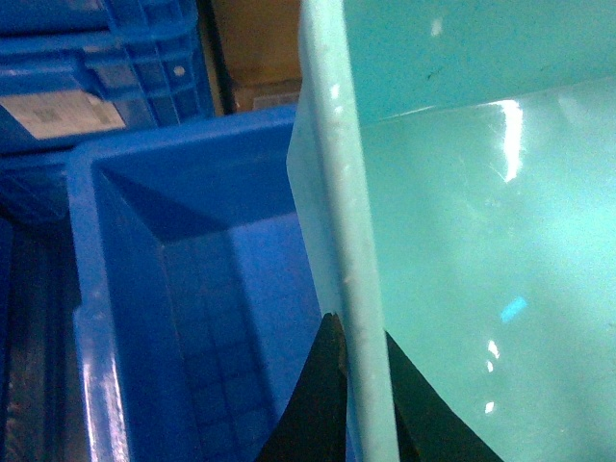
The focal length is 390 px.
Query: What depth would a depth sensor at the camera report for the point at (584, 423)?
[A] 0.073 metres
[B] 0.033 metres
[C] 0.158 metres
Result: [C] 0.158 metres
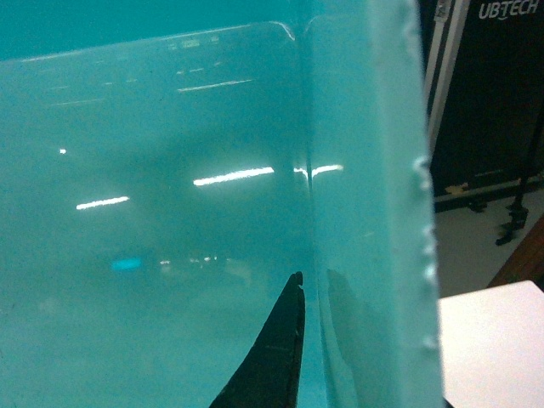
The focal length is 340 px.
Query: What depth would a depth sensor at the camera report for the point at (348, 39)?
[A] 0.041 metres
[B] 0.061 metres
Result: [B] 0.061 metres
